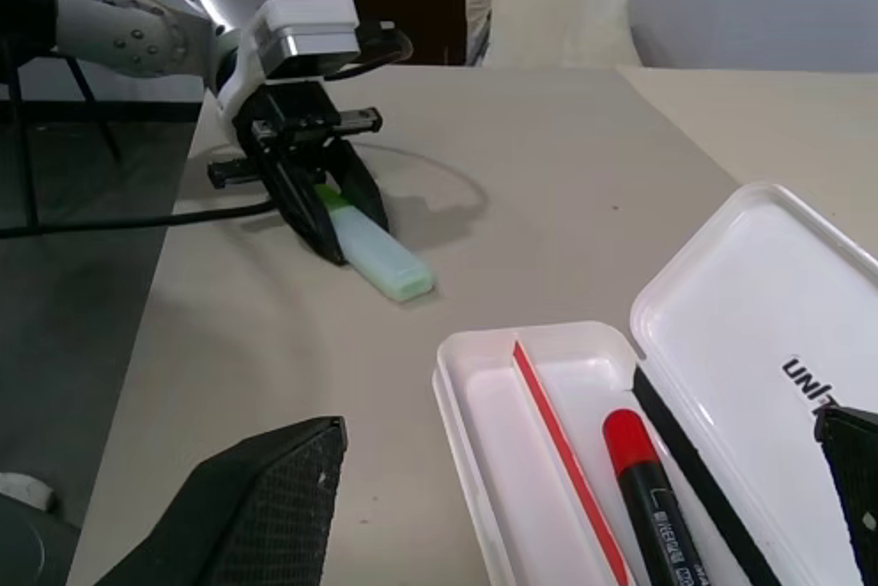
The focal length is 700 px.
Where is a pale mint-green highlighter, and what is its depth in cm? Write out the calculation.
Pixel: (379, 257)
Edge pixels: (351, 264), (381, 229)
Span in pixels = √((381 - 351)² + (264 - 229)²) = 46 px
Actual span ≈ 2.6 cm
Distance from the camera = focal length × actual span / span in pixels = 700 × 2.6 / 46 = 39.6 cm
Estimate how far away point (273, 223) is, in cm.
42.0
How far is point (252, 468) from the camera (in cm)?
7.3
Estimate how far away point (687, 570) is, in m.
0.228
